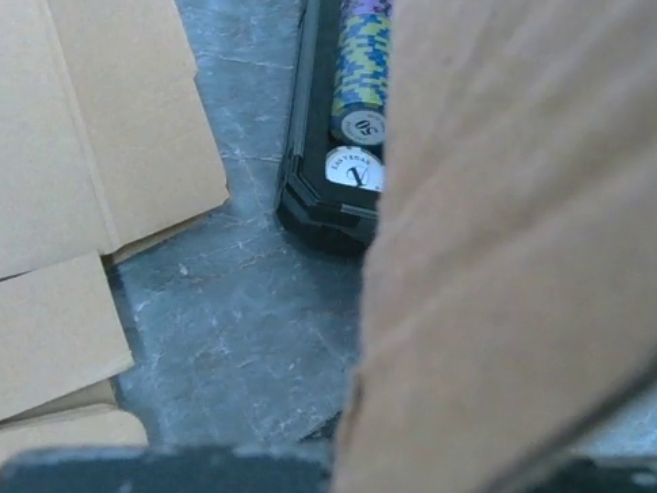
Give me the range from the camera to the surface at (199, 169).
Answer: I'd estimate 0.274 meters.
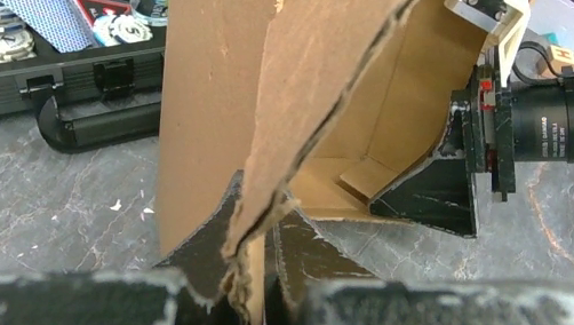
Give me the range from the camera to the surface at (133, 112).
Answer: I'd estimate 0.420 meters.
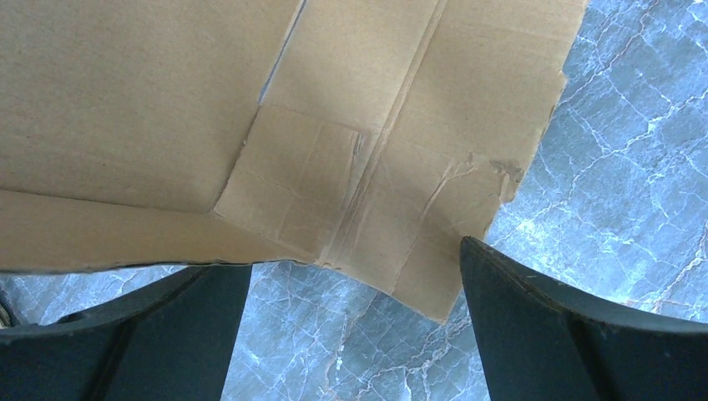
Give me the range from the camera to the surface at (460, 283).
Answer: I'd estimate 0.158 meters.
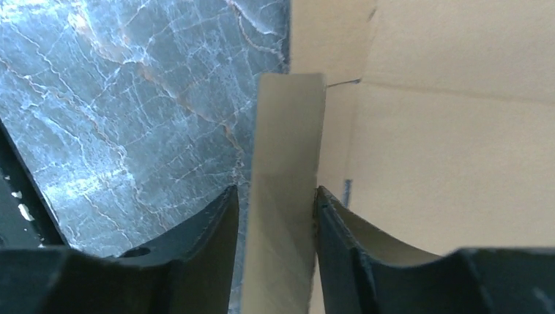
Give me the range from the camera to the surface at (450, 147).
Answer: I'd estimate 0.194 meters.
